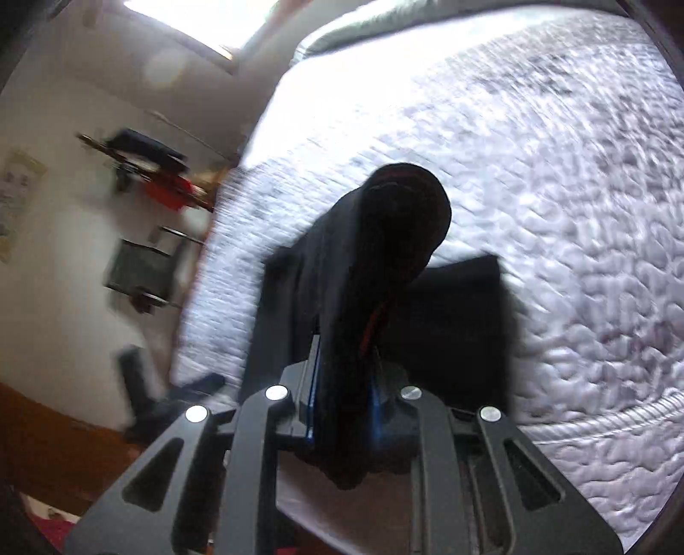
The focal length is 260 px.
- Which is farther out, the point at (x=252, y=254) or the point at (x=251, y=194)? Reply in plain English.
- It would be the point at (x=251, y=194).
- How far away from the viewer does the point at (x=212, y=131) sit? Report lengths in metres. Reply in plain English.
- Somewhere near 2.10 m.
- the depth at the point at (x=163, y=297)? Report lengths in metres. Reply in plain English.
- It's about 1.57 m away.
